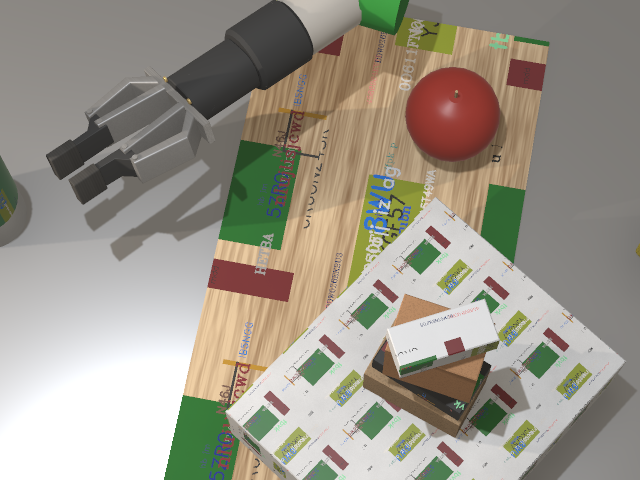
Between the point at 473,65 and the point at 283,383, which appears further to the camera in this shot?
the point at 473,65

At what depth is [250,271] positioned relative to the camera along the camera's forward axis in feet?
4.316

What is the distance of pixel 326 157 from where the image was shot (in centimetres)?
134.8

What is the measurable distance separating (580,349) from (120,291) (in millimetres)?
379

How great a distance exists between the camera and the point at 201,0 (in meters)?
1.399

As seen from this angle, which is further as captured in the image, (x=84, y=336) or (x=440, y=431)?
(x=84, y=336)

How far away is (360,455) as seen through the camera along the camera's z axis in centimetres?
118.6

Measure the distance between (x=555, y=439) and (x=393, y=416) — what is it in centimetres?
12.2

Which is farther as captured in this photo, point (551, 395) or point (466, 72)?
point (466, 72)

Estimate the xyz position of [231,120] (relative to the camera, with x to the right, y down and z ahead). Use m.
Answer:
(-0.076, -0.102, 1.361)

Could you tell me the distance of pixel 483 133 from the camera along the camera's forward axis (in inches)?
50.95

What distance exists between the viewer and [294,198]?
4.383ft

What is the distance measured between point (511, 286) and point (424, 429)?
0.432ft

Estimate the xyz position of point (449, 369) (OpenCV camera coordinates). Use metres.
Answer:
(0.087, 0.087, 1.071)

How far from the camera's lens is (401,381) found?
45.15 inches

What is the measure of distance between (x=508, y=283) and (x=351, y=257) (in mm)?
151

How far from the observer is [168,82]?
4.013 ft
